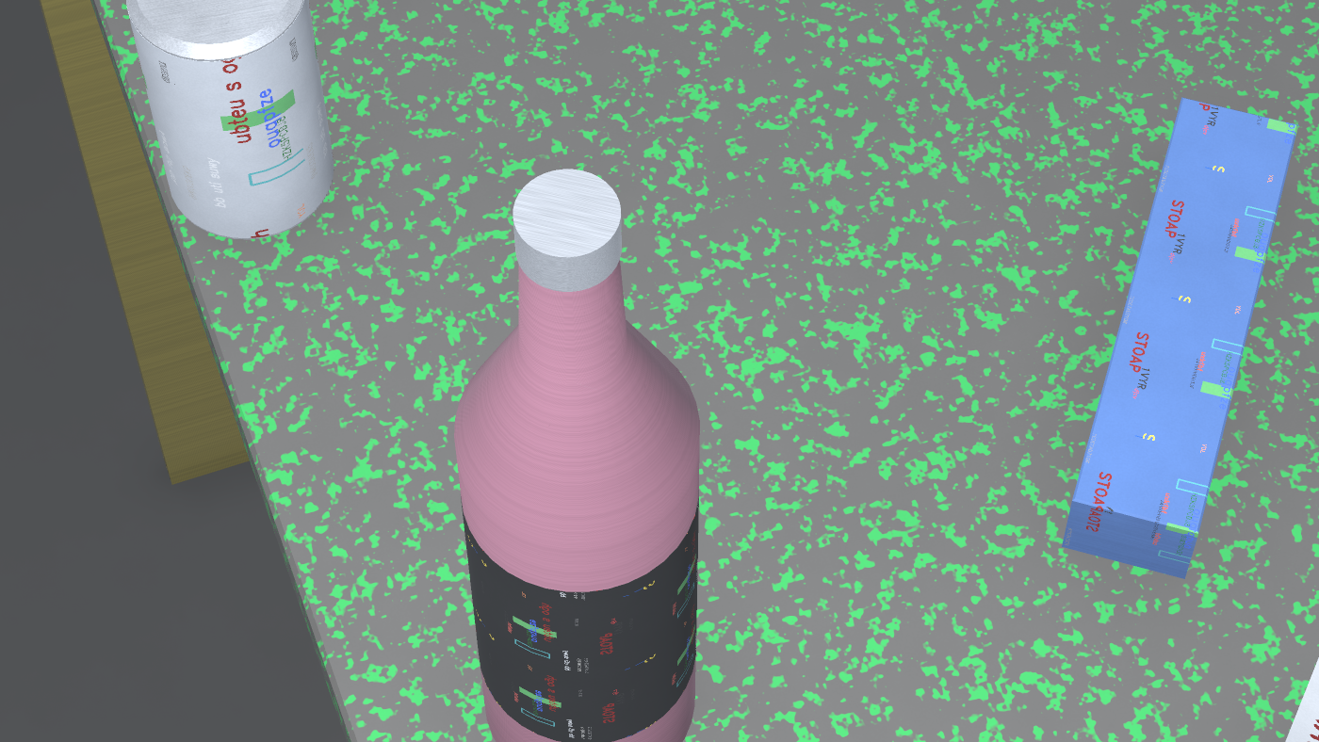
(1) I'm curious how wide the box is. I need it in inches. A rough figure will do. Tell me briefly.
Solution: Edge to edge, the box spans 2 inches.
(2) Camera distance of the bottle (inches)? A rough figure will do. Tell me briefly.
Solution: The bottle is at a depth of 36 inches.
